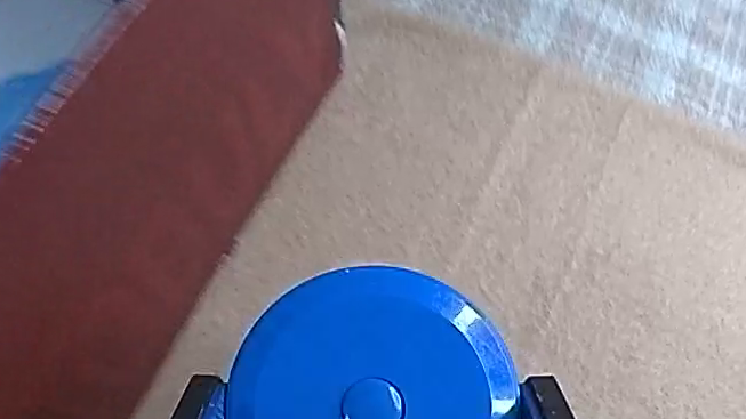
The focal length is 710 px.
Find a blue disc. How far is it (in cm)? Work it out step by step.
Location: (369, 394)
Edges: (227, 410), (515, 410)
Apparent size = 515 - 227 = 288 px
True size: about 4.7 cm
Distance from the camera = focal length * true size / apparent size = 710 * 4.7 / 288 = 11.6 cm
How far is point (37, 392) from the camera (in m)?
0.138
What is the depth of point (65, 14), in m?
0.260
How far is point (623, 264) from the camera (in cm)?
20.3
